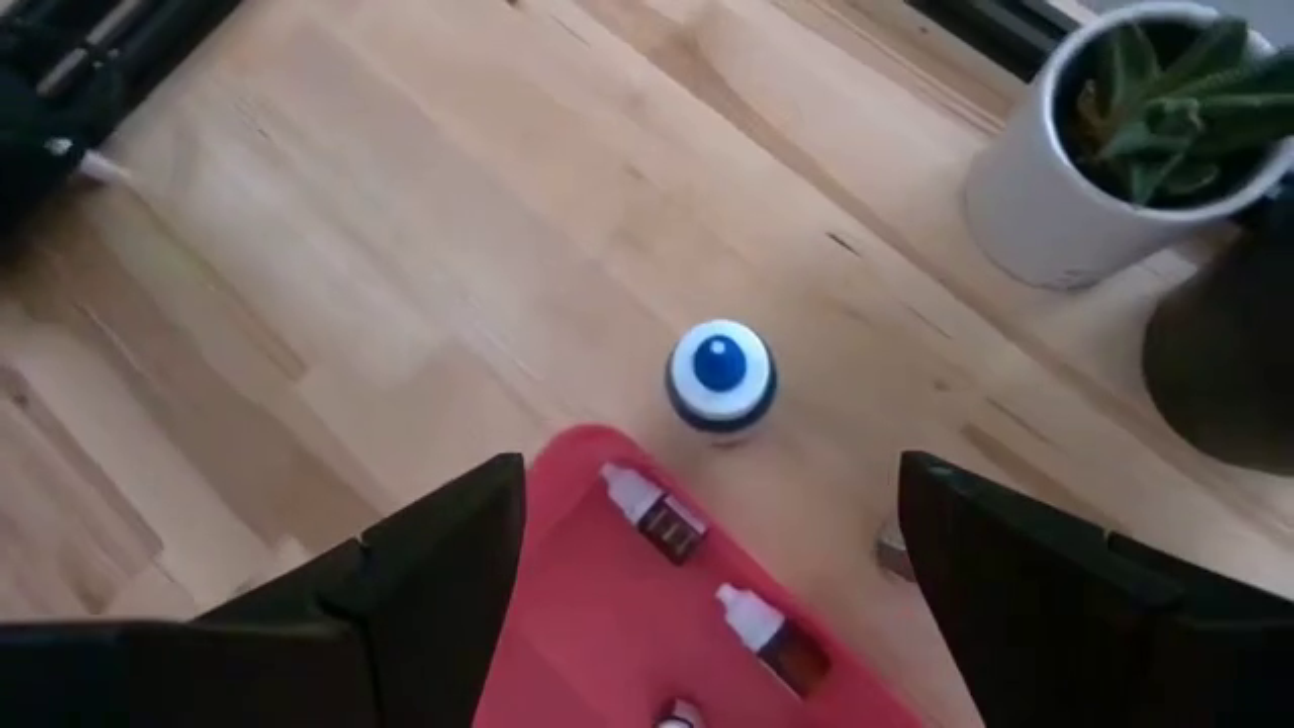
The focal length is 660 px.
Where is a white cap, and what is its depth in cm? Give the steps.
Location: (757, 619)
Endpoints: (721, 586), (771, 636)
Span in the image = √((771 - 721)² + (636 - 586)²) = 71 px
True span ≈ 2.5 cm
Depth = focal length · true span / span in the image = 660 · 2.5 / 71 = 23.2 cm
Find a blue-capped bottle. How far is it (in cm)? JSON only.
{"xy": [720, 371], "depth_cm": 17.6}
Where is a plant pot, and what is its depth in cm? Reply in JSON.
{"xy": [1058, 231], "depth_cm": 22.5}
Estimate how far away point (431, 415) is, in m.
0.288
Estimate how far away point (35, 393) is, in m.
0.310
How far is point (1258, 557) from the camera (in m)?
0.246
